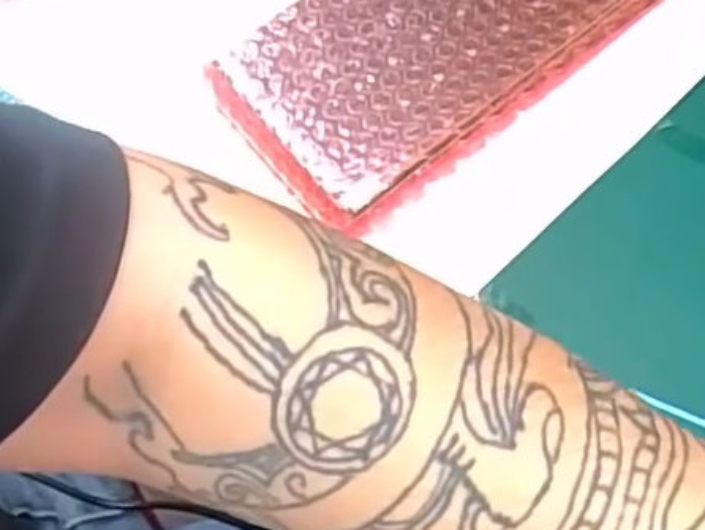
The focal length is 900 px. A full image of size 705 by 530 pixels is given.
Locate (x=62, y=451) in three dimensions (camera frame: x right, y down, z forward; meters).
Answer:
(-0.071, 0.046, 0.232)

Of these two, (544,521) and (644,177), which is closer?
(544,521)

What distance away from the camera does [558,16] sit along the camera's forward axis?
1.268ft

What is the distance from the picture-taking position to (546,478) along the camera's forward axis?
0.730 ft

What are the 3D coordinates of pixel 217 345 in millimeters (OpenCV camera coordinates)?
(-31, 19, 216)

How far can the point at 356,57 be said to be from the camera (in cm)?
38.6

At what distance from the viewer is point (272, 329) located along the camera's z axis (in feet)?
0.706

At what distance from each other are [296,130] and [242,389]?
0.184 metres

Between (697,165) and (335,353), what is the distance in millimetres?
240

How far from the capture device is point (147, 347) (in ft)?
0.705

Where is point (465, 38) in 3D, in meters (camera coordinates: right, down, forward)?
(0.049, -0.098, 0.386)

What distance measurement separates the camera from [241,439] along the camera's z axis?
223 mm

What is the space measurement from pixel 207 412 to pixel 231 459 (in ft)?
0.049

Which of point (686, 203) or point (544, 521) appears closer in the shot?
point (544, 521)

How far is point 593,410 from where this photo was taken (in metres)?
0.235

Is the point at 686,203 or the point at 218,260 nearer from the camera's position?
the point at 218,260

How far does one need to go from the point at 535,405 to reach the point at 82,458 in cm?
11.5

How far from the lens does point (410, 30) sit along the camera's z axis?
15.37 inches

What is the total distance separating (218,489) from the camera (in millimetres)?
236

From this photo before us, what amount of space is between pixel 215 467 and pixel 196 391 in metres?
0.023
